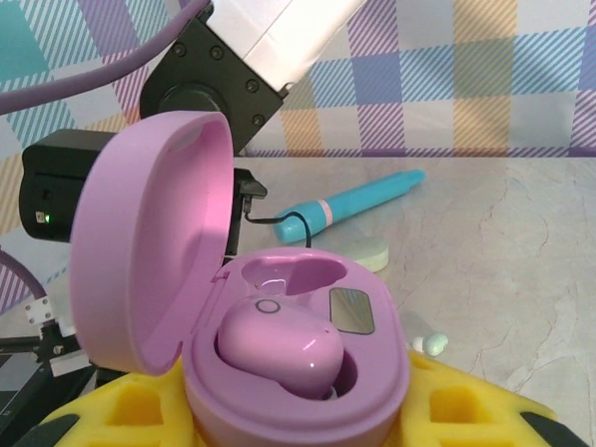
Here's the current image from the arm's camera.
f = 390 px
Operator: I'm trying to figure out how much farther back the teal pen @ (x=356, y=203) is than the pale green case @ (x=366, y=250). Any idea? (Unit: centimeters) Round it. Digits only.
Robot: 10
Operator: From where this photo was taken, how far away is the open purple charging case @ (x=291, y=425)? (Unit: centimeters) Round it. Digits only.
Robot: 5
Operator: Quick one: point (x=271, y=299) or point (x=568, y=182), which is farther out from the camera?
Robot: point (x=568, y=182)
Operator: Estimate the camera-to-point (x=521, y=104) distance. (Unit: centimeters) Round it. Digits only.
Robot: 63
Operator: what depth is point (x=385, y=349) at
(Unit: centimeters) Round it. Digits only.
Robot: 7
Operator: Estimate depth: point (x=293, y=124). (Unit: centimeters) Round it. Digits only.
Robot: 85
